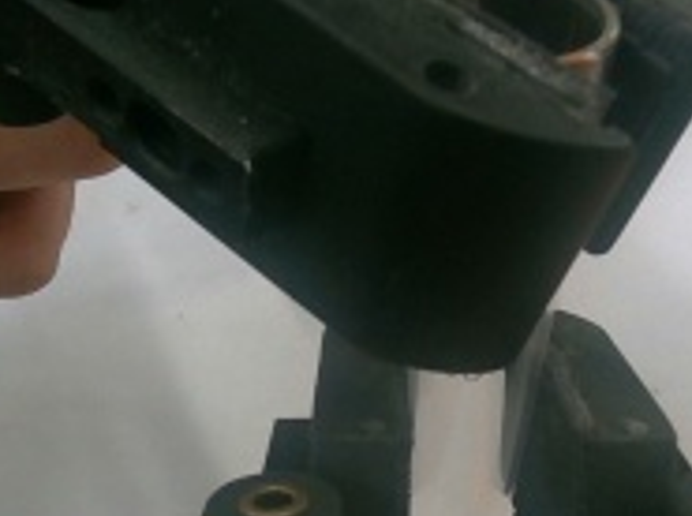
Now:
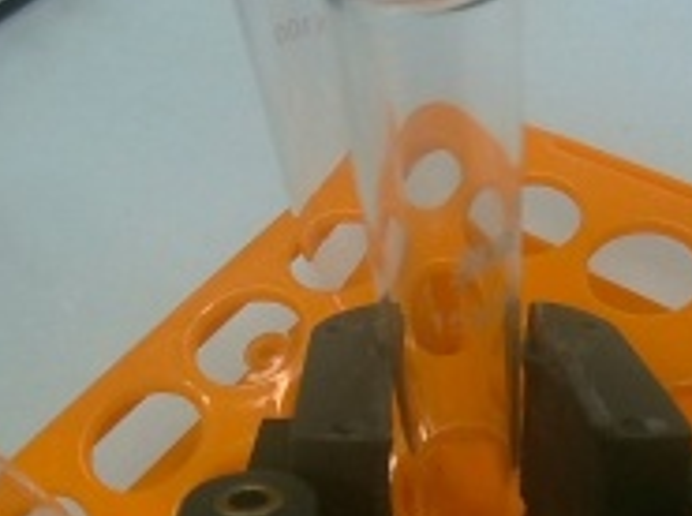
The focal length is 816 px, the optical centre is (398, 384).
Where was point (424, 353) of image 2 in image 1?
moved
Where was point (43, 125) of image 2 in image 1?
out of view
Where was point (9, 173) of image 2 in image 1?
out of view
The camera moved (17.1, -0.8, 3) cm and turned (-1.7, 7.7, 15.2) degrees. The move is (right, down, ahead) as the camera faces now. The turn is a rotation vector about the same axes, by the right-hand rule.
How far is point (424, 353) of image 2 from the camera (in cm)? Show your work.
Match in image 1: it moved, so can't triangulate
Estimated depth ≈ 8.3 cm
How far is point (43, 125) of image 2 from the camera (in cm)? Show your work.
Match in image 1: out of view, so can't triangulate
Estimated depth ≈ 26.3 cm
